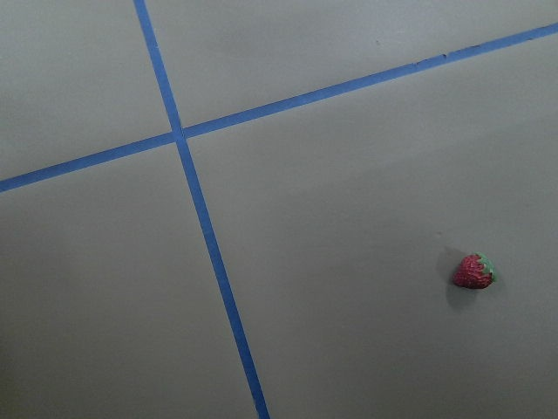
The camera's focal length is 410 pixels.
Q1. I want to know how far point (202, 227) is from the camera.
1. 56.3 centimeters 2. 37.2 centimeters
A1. 2

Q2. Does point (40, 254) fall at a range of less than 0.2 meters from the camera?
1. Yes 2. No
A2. 2

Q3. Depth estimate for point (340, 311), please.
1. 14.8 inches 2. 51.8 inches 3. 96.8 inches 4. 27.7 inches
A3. 1

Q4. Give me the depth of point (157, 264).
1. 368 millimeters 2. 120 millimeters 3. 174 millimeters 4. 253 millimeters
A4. 1

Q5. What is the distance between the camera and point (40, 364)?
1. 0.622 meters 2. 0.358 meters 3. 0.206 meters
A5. 2

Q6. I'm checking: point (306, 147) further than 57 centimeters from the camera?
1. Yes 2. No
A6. 2

